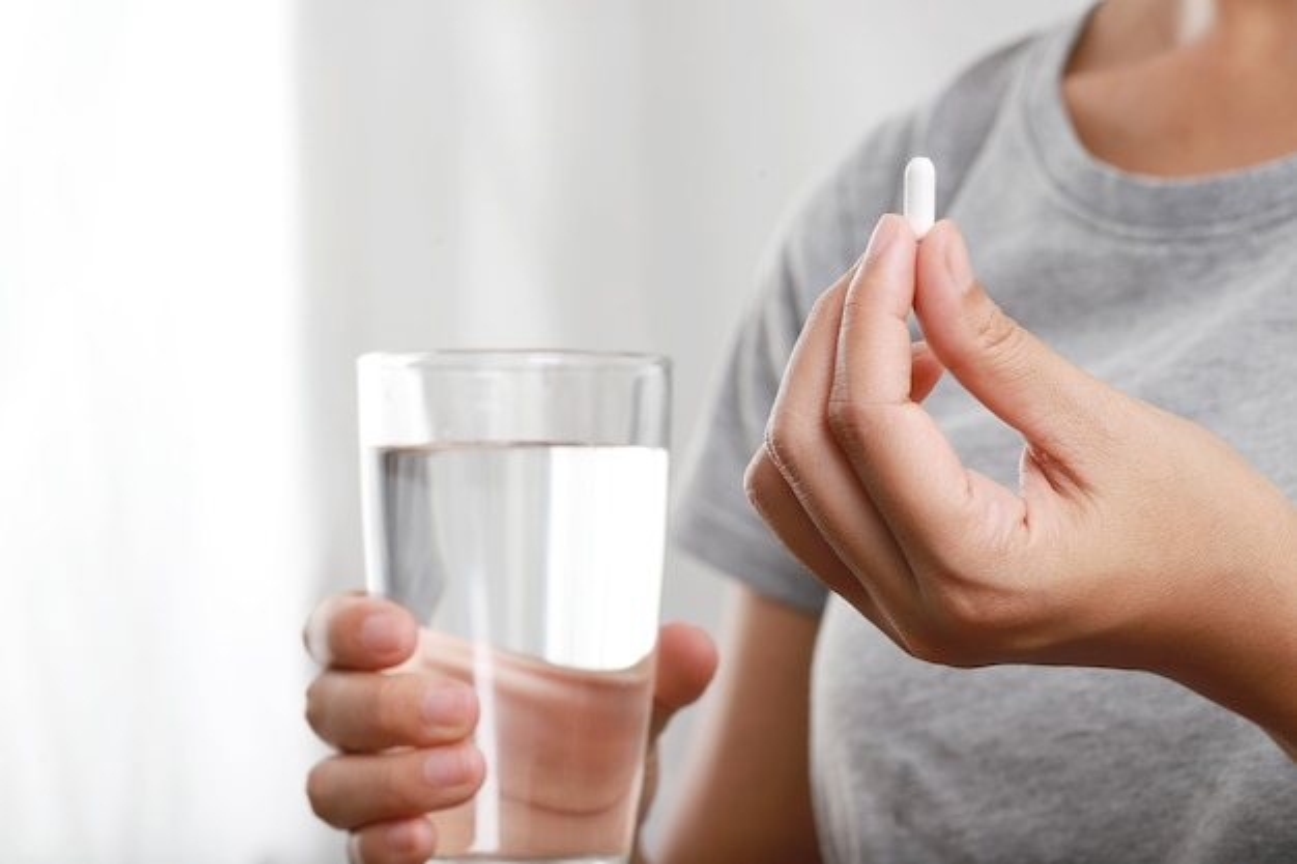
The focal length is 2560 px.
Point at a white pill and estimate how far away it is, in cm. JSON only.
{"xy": [920, 195], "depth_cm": 50.0}
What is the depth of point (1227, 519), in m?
0.526
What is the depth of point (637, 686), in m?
0.588
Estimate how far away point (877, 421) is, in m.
0.490
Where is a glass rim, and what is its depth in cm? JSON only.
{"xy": [510, 357], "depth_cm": 56.0}
